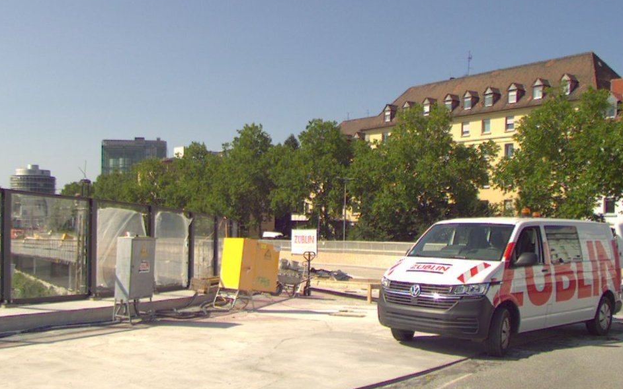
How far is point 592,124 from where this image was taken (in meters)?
65.4

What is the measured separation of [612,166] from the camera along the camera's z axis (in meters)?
58.1

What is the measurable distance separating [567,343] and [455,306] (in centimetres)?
255

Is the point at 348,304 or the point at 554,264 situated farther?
the point at 348,304

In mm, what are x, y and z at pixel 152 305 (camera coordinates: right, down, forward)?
(-2871, 1935, 11533)

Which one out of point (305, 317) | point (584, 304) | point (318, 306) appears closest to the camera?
point (584, 304)

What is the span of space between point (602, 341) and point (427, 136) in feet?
221

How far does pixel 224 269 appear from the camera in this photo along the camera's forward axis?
13.8 meters

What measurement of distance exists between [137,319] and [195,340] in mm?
2146

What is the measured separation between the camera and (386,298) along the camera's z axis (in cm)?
1009

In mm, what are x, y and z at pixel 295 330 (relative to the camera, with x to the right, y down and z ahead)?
(-277, 2207, 10994)

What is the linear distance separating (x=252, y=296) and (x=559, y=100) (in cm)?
5648

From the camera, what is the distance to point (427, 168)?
70029mm

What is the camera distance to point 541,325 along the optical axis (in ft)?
33.7

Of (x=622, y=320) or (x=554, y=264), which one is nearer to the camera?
(x=554, y=264)

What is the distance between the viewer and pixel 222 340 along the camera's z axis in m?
9.47

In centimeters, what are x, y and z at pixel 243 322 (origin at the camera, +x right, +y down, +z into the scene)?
(-122, 220, 1151)

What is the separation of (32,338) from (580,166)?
5782 cm

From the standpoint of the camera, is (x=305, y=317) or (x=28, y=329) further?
(x=305, y=317)

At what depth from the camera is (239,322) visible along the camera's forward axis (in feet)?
37.6

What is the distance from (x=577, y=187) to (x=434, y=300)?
180ft

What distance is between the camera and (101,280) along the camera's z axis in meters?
12.0

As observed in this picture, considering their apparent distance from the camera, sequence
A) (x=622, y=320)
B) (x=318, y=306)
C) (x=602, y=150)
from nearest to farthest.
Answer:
(x=622, y=320)
(x=318, y=306)
(x=602, y=150)
